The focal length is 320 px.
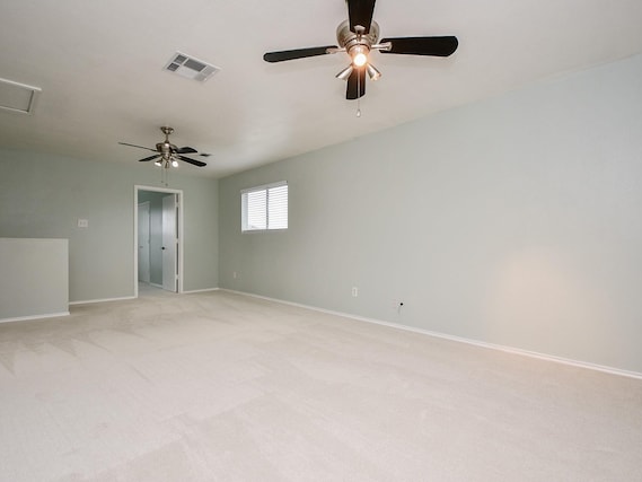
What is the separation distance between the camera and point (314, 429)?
69.4 inches

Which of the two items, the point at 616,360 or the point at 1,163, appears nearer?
the point at 616,360

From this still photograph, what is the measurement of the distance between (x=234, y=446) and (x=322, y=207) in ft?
12.1

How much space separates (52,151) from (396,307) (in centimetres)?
582

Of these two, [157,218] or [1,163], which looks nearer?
[1,163]

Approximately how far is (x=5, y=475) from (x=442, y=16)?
3.38 m

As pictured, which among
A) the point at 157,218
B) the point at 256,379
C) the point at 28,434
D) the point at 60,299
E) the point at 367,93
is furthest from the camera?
the point at 157,218

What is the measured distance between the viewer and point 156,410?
6.46 feet

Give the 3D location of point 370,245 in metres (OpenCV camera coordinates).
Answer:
(0.67, 0.06, 4.24)

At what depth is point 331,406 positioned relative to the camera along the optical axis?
200 centimetres

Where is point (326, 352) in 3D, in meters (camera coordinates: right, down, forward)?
(0.06, 1.06, 3.01)

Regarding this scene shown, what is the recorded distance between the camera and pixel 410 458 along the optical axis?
60.1 inches

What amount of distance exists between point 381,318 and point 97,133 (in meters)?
4.48

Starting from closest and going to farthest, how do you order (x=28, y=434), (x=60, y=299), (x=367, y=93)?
(x=28, y=434), (x=367, y=93), (x=60, y=299)

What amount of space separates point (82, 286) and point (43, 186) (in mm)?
1754

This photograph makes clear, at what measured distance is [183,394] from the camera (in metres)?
2.18

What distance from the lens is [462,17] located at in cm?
205

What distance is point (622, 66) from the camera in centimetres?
251

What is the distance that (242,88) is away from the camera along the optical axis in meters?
3.01

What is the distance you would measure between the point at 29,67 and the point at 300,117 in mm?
2416

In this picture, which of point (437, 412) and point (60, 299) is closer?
point (437, 412)

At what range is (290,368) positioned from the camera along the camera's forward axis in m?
2.62

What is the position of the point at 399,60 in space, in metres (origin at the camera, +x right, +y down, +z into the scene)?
(0.64, -1.46, 2.55)
